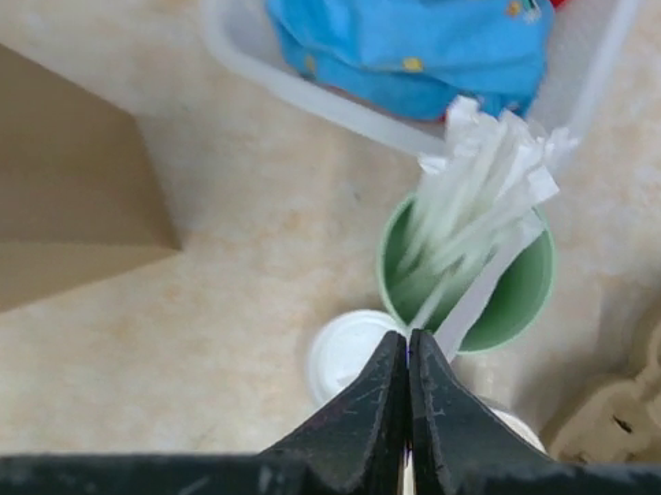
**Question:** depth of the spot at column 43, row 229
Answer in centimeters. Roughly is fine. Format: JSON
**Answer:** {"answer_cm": 30}

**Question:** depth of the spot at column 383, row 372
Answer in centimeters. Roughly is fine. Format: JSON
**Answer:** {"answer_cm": 11}

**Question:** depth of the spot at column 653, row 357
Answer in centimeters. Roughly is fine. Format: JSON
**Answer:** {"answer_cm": 40}

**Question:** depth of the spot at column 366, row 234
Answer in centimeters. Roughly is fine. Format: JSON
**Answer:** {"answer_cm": 49}

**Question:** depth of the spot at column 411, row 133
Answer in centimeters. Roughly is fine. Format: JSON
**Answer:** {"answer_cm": 39}

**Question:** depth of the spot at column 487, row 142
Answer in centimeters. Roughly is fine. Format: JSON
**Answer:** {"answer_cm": 28}

